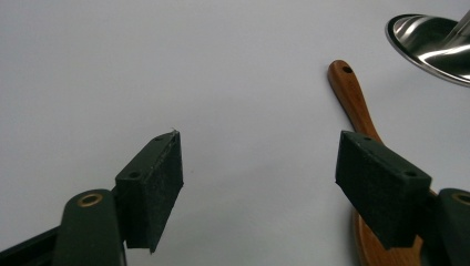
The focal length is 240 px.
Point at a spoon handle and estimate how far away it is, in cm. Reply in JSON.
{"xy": [341, 77], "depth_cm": 21.2}
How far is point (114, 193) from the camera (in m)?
0.070
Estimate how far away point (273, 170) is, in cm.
16.4
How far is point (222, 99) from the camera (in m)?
0.198
